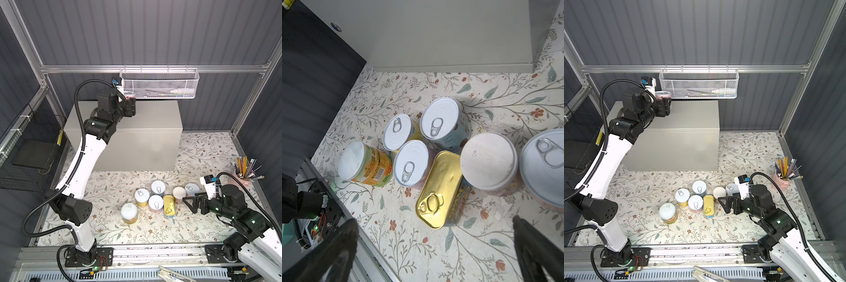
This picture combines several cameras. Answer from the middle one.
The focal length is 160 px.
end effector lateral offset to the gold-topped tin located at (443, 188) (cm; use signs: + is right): +1
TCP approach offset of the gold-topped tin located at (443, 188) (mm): 112
